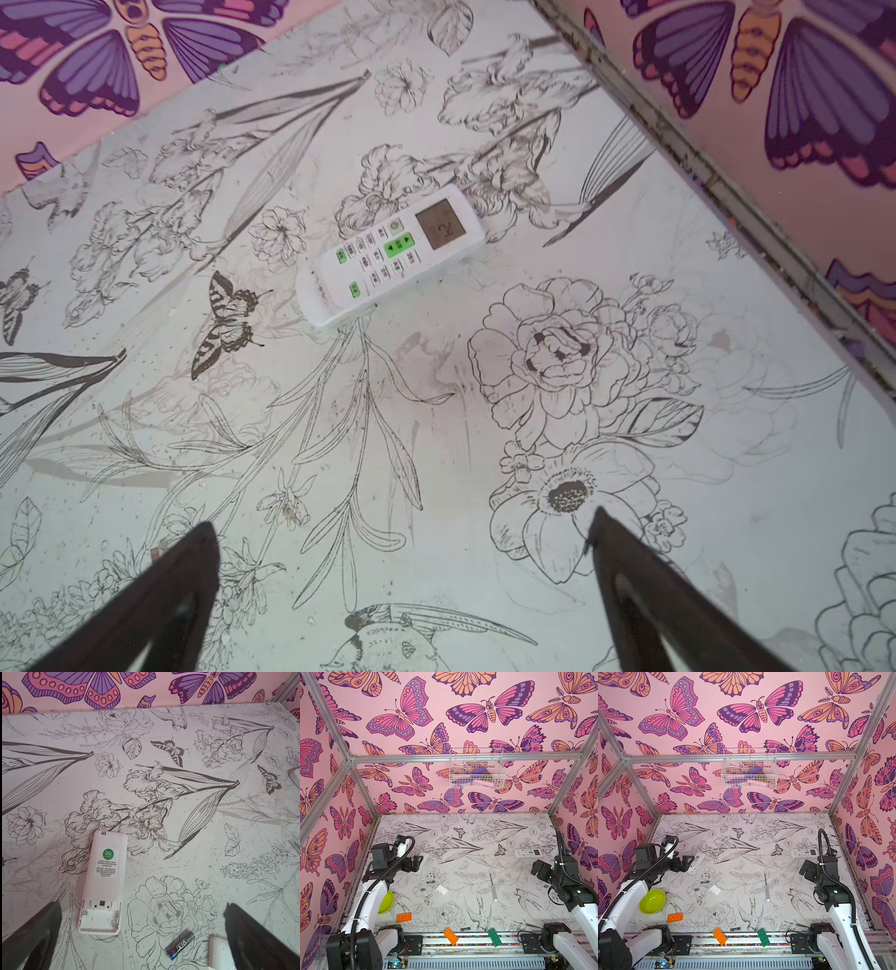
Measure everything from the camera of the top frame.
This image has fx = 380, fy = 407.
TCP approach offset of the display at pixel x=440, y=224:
0.23m
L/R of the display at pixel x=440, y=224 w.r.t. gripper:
right
